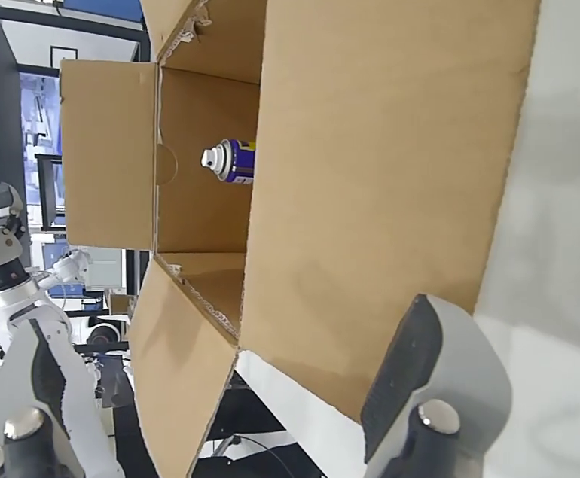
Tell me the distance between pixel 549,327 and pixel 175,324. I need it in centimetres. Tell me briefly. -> 27.0 cm or so.
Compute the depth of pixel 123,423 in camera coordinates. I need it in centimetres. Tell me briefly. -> Roughly 93.7 cm.
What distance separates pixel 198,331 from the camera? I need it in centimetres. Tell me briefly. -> Maybe 26.8 cm.
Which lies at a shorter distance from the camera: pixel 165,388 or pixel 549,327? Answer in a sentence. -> Pixel 549,327 is the nearer one.
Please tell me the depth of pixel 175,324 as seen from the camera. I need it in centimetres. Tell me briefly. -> 31.2 cm from the camera.
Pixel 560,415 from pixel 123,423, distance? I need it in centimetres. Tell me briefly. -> About 105.3 cm, straight-line.
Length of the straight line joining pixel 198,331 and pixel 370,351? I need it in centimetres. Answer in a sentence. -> It comes to 15.1 cm.
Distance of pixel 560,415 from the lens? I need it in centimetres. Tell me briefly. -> Approximately 20.9 cm.
